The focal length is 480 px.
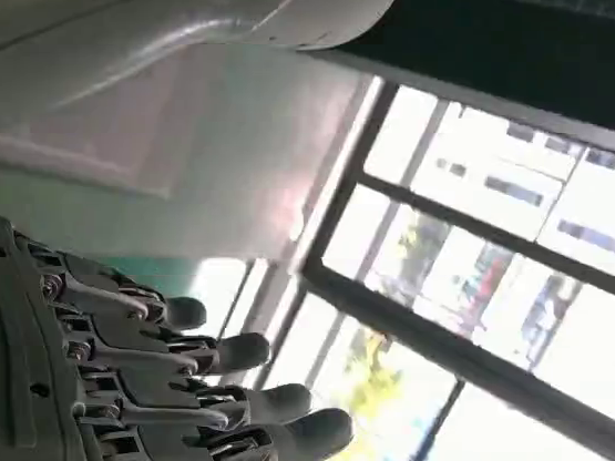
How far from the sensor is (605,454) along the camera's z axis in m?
2.040

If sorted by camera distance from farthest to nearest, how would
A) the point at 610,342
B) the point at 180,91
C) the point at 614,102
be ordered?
the point at 610,342 > the point at 180,91 > the point at 614,102

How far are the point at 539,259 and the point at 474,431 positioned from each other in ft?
2.720

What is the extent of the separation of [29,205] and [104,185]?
0.060 metres

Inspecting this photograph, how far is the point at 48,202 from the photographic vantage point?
0.309m

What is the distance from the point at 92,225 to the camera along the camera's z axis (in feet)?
1.169

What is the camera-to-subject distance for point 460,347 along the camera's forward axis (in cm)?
227.7

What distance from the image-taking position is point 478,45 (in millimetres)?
289

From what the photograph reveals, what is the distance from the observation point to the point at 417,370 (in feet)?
7.723

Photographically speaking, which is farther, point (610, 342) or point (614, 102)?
point (610, 342)

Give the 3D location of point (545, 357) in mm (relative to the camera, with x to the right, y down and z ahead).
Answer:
(1041, 563, 2224)

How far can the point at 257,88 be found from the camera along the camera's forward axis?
0.467 meters

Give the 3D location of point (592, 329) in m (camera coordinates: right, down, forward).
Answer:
(1.212, 0.429, 2.189)

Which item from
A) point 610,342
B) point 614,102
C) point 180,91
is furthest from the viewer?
point 610,342

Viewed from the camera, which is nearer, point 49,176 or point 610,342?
point 49,176

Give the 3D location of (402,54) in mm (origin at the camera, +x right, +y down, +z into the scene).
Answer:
(58, -109, 309)

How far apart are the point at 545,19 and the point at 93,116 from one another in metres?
0.273

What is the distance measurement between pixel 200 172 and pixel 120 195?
0.094m

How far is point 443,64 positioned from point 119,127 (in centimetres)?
22.0

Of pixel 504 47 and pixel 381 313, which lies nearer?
pixel 504 47

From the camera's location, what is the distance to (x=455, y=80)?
0.295 m

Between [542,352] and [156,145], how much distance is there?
2.270m

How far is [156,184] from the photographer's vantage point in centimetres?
39.7
